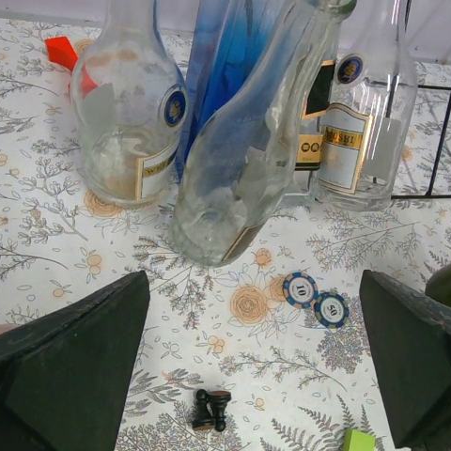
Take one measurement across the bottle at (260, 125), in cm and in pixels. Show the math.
True size ≈ 5.7 cm
Edge pixels: (219, 110), (297, 139)
Size in pixels = √((297 - 219)² + (139 - 110)²) = 83 px
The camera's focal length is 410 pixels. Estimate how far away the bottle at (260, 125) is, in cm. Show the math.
Depth = focal length × true size / size in pixels = 410 × 5.7 / 83 = 28.2 cm
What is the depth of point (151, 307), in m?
0.39
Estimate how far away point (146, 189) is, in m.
0.38
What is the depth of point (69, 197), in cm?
40.4
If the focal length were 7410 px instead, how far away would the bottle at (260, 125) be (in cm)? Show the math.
Depth = focal length × true size / size in pixels = 7410 × 5.7 / 83 = 508.9 cm
